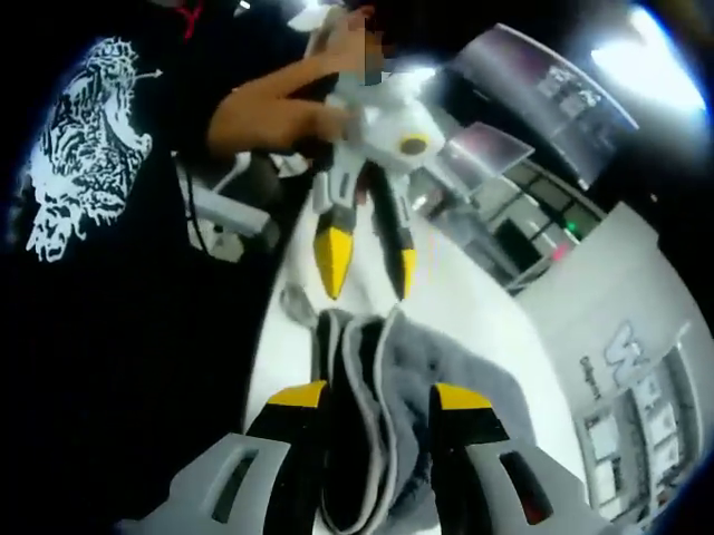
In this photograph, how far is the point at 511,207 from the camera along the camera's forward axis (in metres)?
3.591

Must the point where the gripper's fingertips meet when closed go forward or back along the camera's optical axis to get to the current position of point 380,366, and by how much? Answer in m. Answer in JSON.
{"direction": "forward", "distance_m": 0.027}

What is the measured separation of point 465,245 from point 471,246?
0.074 m

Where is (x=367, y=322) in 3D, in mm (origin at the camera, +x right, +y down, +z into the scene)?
(-3, 36, 189)

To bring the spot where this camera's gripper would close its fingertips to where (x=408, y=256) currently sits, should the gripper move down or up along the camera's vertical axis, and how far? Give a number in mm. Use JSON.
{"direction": "up", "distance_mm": 76}

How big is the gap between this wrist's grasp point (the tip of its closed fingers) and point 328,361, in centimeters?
4.6

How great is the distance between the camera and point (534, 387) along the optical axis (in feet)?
1.501

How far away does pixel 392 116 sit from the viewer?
158 mm

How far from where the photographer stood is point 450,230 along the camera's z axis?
2.282 meters

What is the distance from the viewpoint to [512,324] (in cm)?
62.4

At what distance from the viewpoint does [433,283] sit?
0.388 metres

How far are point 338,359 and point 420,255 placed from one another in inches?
12.39

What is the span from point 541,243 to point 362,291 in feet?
12.517

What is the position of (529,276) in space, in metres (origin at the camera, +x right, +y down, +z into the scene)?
(1.826, -0.018, 2.304)

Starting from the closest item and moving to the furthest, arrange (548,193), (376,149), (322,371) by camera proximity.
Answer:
1. (322,371)
2. (376,149)
3. (548,193)

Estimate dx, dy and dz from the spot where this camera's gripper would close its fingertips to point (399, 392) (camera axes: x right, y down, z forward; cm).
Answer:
(0.9, 2.4, 2.2)

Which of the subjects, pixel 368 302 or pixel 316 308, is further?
pixel 368 302

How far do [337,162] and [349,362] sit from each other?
0.517 ft

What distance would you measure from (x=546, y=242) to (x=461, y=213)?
189.6 cm

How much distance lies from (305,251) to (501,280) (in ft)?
9.032

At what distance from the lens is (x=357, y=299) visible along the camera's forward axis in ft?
0.767

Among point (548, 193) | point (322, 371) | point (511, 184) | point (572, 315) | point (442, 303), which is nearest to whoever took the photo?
point (322, 371)

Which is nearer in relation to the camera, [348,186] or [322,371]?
[322,371]

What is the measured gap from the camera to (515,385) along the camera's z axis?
30.8 centimetres

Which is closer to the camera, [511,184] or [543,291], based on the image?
[543,291]

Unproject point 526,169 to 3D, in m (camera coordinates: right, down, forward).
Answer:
(2.955, -2.079, 3.471)

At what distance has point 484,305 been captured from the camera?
0.527m
